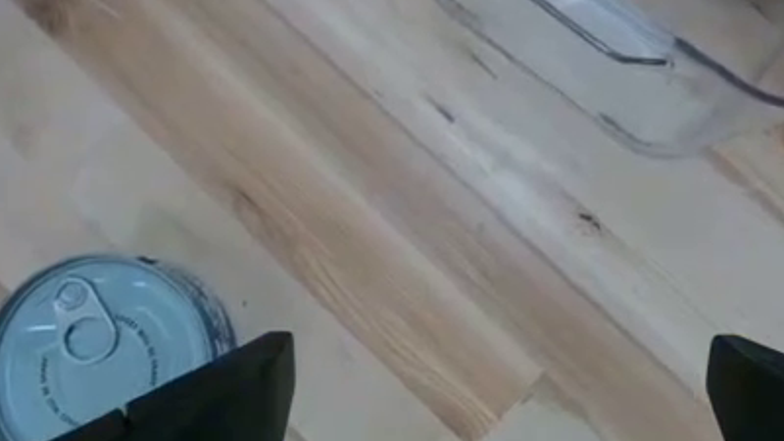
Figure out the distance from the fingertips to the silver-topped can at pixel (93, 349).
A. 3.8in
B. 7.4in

B

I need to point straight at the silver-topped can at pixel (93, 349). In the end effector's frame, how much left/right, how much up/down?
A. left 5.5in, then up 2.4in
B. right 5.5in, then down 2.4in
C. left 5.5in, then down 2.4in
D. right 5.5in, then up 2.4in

C

